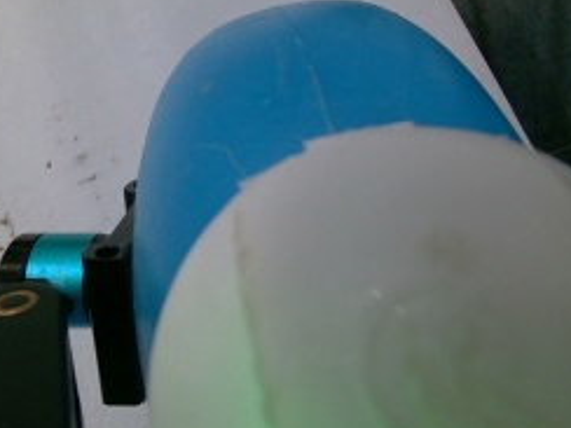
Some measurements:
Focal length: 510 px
Prompt: What distance separates the spot at pixel (66, 403) from the camera?
a. 0.066 metres
b. 0.098 metres
c. 0.220 metres
d. 0.147 metres
Response: a.

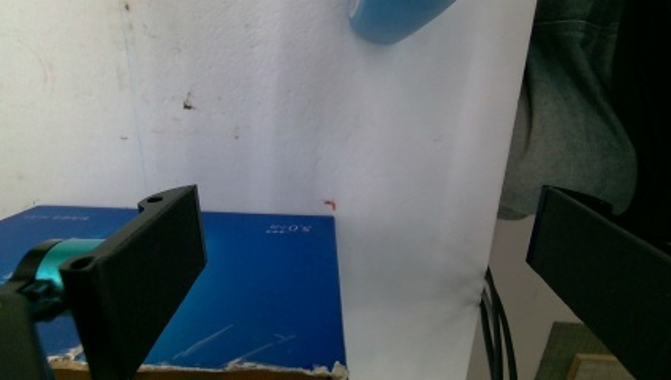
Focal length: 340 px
Prompt: What distance separates the spot at pixel (630, 113) from the camera?
a. 0.317 metres
b. 0.216 metres
Response: a.

